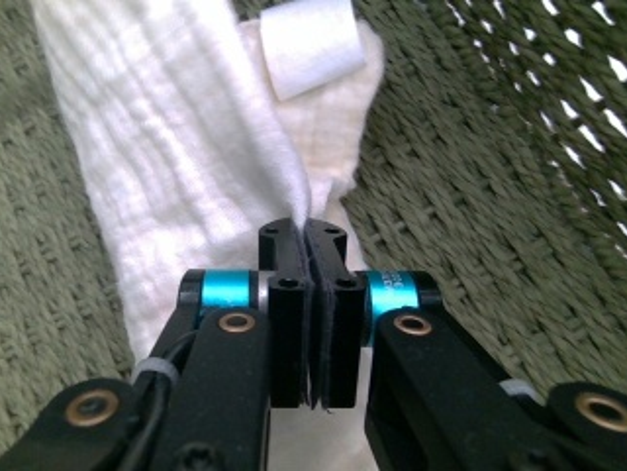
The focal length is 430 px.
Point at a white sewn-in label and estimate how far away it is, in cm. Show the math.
Pixel: (310, 46)
Opposite edges: (264, 56), (357, 33)
Size in pixels = sqrt((357 - 264)**2 + (56 - 33)**2) = 96 px
Real size ~ 3.0 cm
Depth = focal length * real size / size in pixels = 430 * 3.0 / 96 = 13.4 cm
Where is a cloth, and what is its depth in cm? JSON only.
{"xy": [175, 148], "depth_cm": 12.2}
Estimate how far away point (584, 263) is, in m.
0.127
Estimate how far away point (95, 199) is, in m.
0.135
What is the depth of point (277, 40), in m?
0.133
